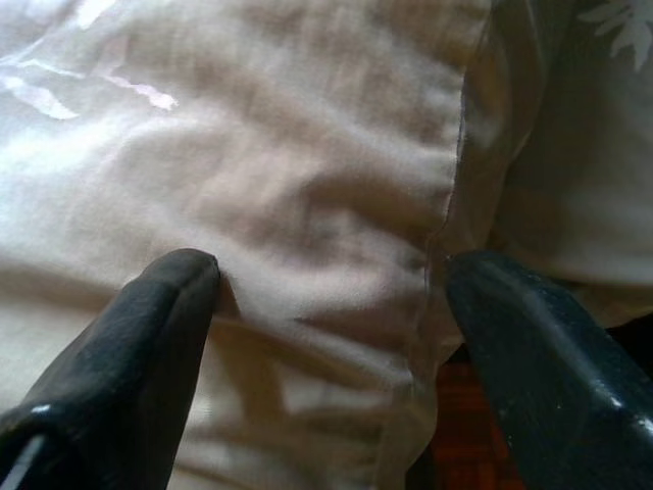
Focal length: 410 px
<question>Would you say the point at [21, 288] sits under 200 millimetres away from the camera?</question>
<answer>Yes.</answer>
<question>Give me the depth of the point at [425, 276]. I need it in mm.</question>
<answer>109 millimetres.</answer>
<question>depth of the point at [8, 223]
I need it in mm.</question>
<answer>112 millimetres.</answer>
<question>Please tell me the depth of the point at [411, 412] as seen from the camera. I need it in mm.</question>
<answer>116 millimetres.</answer>
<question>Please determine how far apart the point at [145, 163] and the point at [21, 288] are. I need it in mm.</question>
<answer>50 millimetres.</answer>
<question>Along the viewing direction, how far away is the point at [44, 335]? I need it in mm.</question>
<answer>114 millimetres.</answer>
